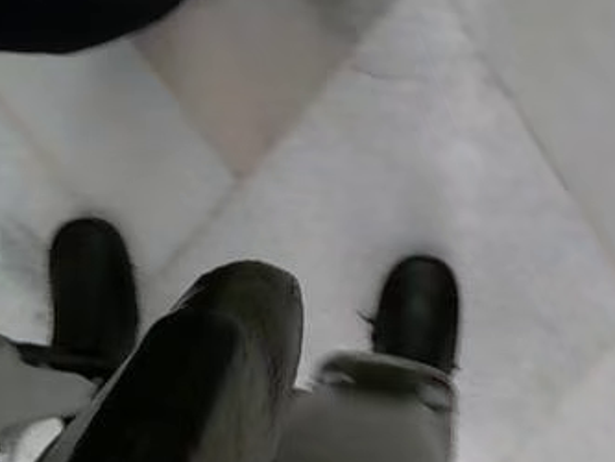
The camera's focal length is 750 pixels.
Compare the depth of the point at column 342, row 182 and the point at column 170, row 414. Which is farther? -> point at column 342, row 182
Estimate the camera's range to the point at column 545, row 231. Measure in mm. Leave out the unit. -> 613
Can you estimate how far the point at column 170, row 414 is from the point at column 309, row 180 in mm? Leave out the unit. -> 579
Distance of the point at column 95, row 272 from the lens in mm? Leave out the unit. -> 656
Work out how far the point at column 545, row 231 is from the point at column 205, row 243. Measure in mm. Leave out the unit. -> 293
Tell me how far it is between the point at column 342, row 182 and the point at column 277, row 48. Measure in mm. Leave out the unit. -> 126
